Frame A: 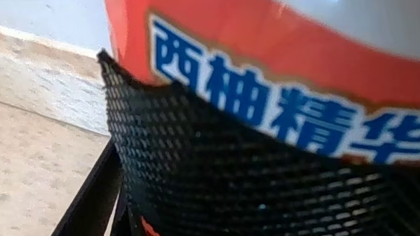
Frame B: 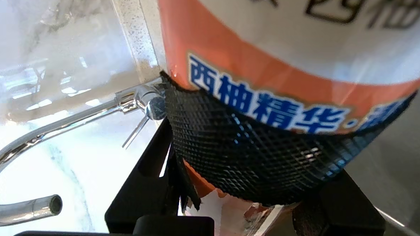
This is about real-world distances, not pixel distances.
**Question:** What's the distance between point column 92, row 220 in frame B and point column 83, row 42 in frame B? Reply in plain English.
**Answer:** It's about 0.436 meters.

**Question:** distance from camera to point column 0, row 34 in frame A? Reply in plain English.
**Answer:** About 0.232 meters from the camera.

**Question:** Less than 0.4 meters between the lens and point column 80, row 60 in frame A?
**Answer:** yes

